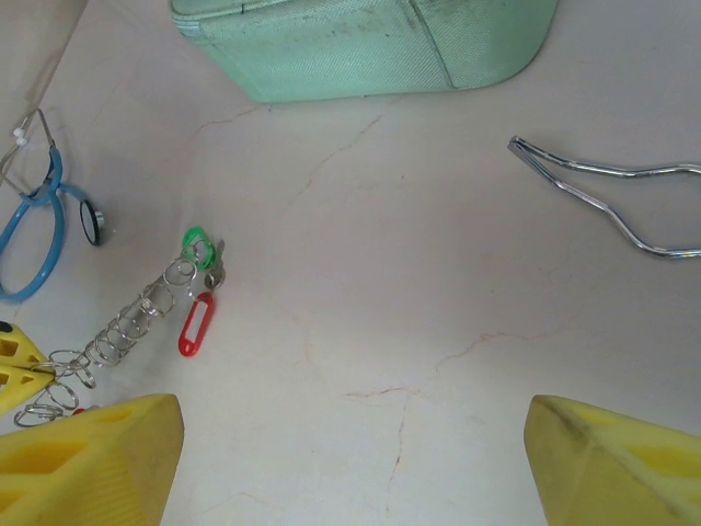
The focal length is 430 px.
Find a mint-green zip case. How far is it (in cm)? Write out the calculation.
Location: (288, 49)
Edge pixels: (204, 50), (537, 50)
Size in the image = 537 − 204 = 333 px
Physical size ≈ 22.3 cm
Distance = focal length × physical size / size in the image = 430 × 22.3 / 333 = 28.8 cm
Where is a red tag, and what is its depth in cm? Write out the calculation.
Location: (198, 320)
Edge pixels: (184, 355), (209, 292)
Size in the image = √((209 − 184)² + (355 − 292)²) = 68 px
Physical size ≈ 4.9 cm
Distance = focal length × physical size / size in the image = 430 × 4.9 / 68 = 31.0 cm
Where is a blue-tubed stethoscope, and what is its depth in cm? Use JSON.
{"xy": [42, 196], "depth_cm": 50.0}
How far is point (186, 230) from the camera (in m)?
0.361
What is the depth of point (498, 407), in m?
0.202
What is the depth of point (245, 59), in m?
0.302
